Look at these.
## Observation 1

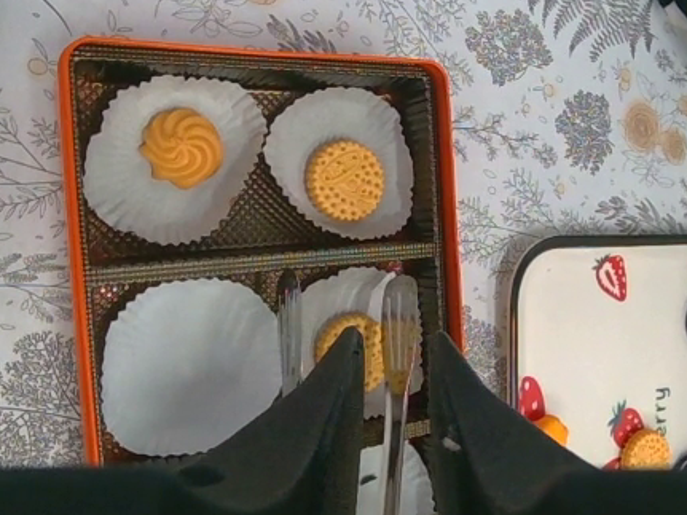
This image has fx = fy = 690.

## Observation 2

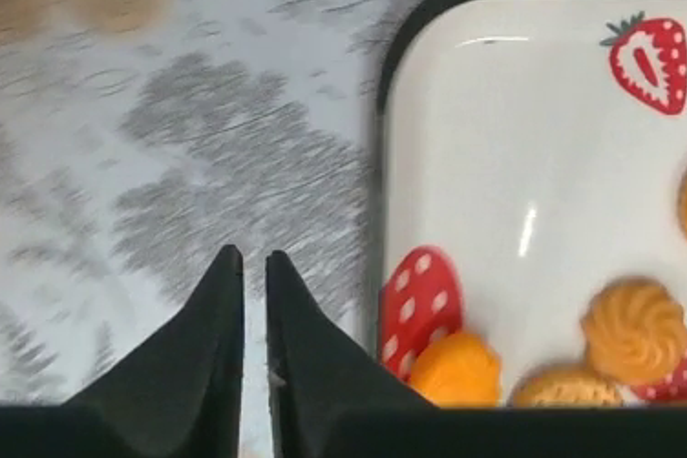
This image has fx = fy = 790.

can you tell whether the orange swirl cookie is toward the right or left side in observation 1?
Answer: left
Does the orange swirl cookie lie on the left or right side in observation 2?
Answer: right
